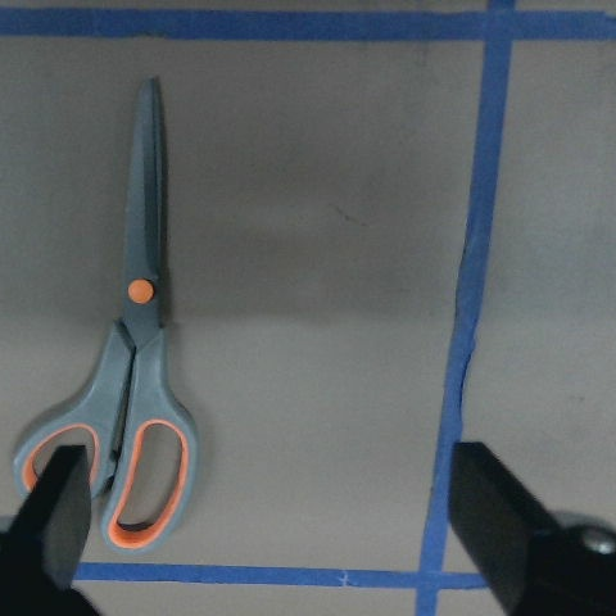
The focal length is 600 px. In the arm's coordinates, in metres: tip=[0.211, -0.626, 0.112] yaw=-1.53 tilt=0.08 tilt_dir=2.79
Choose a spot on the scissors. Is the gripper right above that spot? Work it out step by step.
Scissors: at (128, 379)
Spot straight below the gripper: (265, 339)
Error right in the picture: about -0.056 m
Error up in the picture: about -0.014 m
Picture right, in the arm's axes = (cos(yaw), sin(yaw)) = (cos(-1.53), sin(-1.53)) = (0.041, -0.999)
Picture up, in the arm's axes = (-sin(yaw), cos(yaw)) = (0.999, 0.041)
Move = error right * picture right + error up * picture up = -0.056 * (0.041, -0.999) + (-0.014) * (0.999, 0.041) = (-0.016, 0.055) m
Target = tip + move = (0.211, -0.626) + (-0.016, 0.055) = (0.195, -0.571) m
Length of the move = sqrt((-0.016)^2 + 0.055^2) = 0.057 m
Lined up (within 0.02 m)? 0.057 >= 0.02, so no
